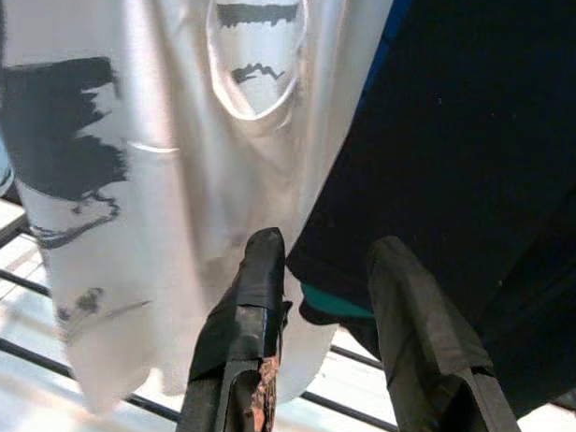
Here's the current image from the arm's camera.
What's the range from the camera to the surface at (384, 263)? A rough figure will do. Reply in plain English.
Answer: Along the camera's viewing axis, the surface at (384, 263) is 0.09 m out.
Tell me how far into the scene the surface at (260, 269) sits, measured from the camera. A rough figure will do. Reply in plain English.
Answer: The surface at (260, 269) appears at a camera distance of 0.08 m.
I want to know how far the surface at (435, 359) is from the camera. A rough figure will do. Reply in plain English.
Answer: The camera sees the surface at (435, 359) at a depth of 0.06 m.
